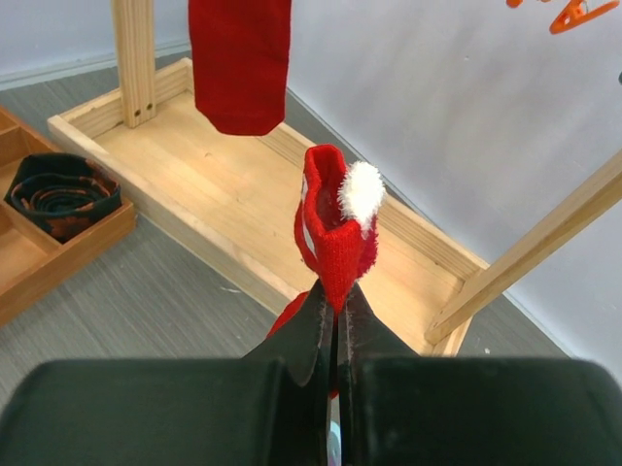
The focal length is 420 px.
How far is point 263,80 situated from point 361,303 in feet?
0.862

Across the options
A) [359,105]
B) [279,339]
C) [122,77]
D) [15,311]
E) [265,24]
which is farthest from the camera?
[359,105]

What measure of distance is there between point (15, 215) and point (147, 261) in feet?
0.452

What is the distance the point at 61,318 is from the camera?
456 mm

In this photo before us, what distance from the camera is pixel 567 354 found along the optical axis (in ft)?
1.970

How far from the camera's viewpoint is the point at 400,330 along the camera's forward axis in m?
0.545

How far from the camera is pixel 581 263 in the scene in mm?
553

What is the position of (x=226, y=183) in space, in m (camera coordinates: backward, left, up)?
(-0.611, 0.118, 0.070)

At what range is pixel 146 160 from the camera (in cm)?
59.7

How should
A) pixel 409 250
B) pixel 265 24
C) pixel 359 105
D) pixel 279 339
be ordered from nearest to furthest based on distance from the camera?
pixel 279 339 → pixel 265 24 → pixel 409 250 → pixel 359 105

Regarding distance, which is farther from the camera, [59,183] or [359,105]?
[359,105]

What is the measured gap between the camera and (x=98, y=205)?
1.522 ft

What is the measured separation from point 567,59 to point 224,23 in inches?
15.75

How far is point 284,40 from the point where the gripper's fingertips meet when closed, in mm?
236

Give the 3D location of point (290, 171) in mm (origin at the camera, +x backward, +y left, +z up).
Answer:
(-657, 31, 95)

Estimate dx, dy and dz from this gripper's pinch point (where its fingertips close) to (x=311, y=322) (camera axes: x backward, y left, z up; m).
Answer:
(0.047, 0.008, -0.002)

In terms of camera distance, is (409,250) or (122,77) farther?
(409,250)

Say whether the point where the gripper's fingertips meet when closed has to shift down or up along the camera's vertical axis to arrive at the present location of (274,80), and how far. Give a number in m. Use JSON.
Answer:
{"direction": "up", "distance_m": 0.141}

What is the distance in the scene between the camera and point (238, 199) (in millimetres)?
600

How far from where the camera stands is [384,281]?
585 mm

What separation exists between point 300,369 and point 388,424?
4.3 cm

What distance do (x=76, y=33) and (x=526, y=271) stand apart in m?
0.764

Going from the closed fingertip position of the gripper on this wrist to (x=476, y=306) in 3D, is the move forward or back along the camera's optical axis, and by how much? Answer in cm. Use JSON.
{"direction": "forward", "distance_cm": 30.8}

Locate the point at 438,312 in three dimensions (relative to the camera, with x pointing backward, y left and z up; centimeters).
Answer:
(-57.7, -18.0, -11.1)

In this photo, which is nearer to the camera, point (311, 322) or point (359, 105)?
point (311, 322)

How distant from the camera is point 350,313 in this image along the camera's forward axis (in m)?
0.109

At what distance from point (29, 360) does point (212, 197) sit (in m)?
0.277
